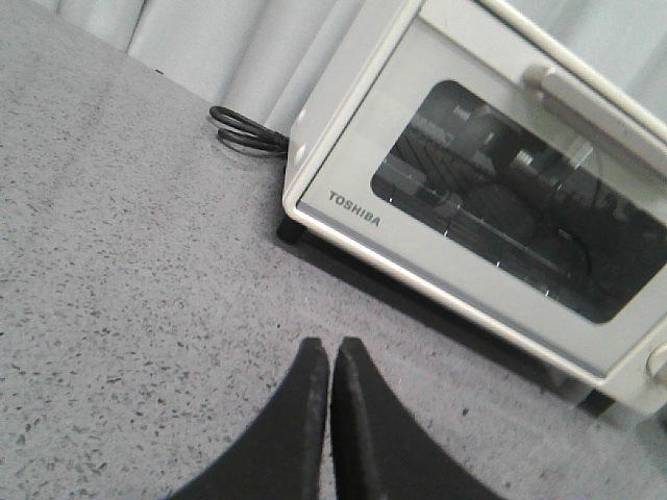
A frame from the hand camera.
Which is further off, the point at (215, 240) or the point at (38, 332)? The point at (215, 240) sits farther back.
which is deeper the point at (595, 464) or the point at (201, 254) the point at (595, 464)
Estimate how far from the lens the point at (516, 275) is. Measure in inches. It's about 14.9 inches away.
